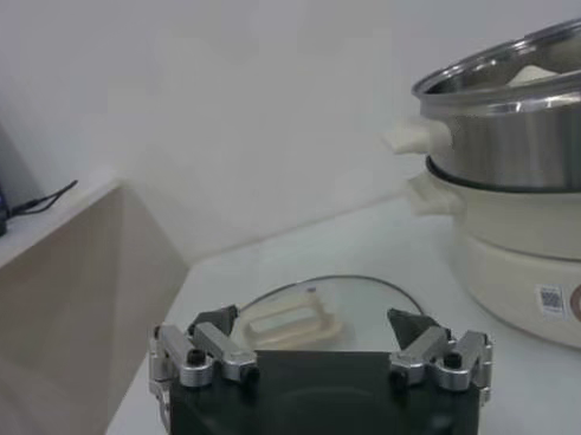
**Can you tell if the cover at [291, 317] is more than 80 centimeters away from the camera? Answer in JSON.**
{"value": false}

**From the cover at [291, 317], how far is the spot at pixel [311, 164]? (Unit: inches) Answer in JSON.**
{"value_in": 13.5}

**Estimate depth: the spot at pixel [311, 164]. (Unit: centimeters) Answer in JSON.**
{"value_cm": 68.2}

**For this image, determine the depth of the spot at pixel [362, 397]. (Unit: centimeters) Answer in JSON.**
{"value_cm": 13.6}

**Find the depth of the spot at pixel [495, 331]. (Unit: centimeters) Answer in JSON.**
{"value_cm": 35.6}

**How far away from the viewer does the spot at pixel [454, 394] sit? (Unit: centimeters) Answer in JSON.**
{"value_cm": 13.8}

